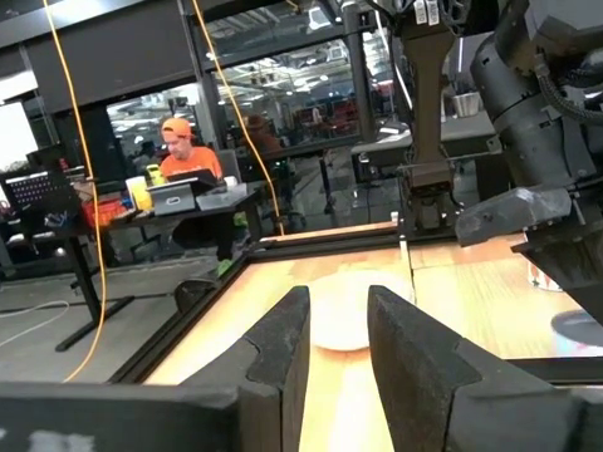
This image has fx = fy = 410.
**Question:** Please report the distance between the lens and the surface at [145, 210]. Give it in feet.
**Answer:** 7 ft

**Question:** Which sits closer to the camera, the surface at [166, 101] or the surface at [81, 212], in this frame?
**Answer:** the surface at [81, 212]

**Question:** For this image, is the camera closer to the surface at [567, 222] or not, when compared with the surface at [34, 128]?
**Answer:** yes

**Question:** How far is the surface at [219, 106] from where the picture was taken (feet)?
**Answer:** 11 ft

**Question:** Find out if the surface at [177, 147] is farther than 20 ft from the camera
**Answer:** no

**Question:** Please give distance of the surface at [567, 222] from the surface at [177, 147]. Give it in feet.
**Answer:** 8 ft

